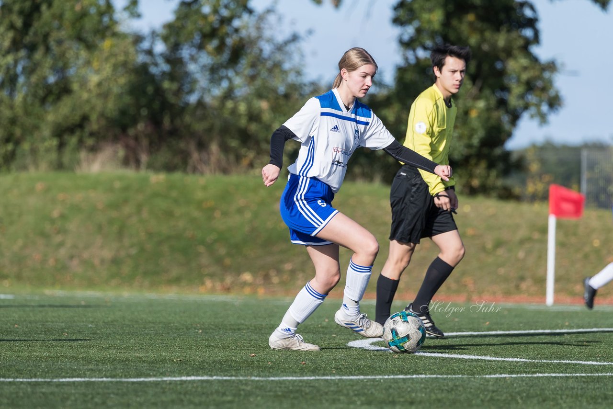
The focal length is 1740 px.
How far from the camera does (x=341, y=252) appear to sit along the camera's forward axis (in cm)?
3903

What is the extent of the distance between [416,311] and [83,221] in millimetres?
29345

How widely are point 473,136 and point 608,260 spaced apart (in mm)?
13609

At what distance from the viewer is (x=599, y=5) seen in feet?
162

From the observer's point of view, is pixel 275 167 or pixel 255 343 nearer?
pixel 275 167

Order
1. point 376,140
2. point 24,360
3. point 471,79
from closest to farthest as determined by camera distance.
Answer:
point 24,360, point 376,140, point 471,79

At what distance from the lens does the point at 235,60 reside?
5194 cm

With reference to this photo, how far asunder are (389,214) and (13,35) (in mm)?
22828

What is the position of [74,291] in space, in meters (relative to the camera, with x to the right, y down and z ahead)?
(-4.42, 1.66, 33.25)

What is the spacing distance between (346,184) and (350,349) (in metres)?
34.2

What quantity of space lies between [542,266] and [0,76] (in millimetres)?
30539

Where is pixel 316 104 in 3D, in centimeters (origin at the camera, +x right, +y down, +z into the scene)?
(7, -69, 1200)

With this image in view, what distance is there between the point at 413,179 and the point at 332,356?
312cm

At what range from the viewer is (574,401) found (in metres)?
8.37

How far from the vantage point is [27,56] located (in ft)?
209

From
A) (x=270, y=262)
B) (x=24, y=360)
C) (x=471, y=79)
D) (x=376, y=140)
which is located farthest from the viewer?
(x=471, y=79)

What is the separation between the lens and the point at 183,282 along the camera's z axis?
126ft

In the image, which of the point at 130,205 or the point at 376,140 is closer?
the point at 376,140

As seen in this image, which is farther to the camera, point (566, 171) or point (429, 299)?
point (566, 171)

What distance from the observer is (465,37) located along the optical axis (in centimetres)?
5028

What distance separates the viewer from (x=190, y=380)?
9172mm

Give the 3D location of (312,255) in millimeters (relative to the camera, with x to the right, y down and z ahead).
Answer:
(46, 361, 12344)

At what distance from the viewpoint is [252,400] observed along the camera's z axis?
317 inches
